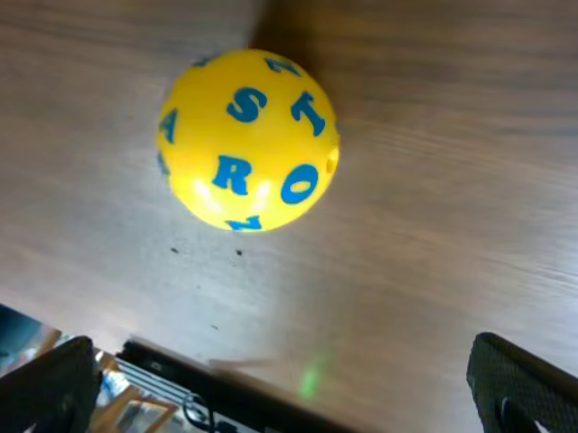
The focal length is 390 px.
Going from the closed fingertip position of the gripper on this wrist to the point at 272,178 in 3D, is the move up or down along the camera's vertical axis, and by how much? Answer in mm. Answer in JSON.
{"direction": "up", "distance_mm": 45}

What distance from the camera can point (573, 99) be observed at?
0.125 m

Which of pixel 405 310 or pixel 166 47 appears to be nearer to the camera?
pixel 166 47

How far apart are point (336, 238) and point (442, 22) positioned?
112mm

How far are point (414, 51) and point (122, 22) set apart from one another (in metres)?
0.129

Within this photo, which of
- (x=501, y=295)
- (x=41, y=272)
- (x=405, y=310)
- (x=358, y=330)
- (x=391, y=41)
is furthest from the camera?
(x=41, y=272)

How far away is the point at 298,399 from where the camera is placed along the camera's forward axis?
0.346 meters

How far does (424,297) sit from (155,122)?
16.9 cm

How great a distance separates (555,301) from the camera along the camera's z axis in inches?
6.86

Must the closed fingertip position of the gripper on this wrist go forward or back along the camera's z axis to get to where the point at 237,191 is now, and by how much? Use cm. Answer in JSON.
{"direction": "forward", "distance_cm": 2.5}

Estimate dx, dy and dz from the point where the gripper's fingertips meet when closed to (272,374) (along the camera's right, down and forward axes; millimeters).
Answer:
(-13, 102, 239)

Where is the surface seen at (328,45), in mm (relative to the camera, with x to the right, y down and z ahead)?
(15, -64, 145)

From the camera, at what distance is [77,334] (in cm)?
48.9

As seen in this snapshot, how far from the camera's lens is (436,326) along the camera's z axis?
216mm

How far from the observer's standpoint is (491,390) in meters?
0.086

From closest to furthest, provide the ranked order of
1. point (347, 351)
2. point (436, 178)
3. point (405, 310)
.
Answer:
point (436, 178)
point (405, 310)
point (347, 351)

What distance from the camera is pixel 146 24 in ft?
0.561

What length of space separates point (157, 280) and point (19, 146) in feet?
0.452

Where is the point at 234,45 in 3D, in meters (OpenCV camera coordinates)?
(-0.022, -0.070, 0.160)

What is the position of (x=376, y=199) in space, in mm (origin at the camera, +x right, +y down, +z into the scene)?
(40, -8, 179)

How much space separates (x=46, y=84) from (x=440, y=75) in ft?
0.692

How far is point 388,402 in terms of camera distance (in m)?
0.287

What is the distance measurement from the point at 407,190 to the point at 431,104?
40 mm

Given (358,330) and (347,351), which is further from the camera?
(347,351)

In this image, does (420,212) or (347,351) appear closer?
(420,212)

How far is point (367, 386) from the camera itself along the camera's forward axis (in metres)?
0.284

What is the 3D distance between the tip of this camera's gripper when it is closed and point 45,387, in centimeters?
5.0
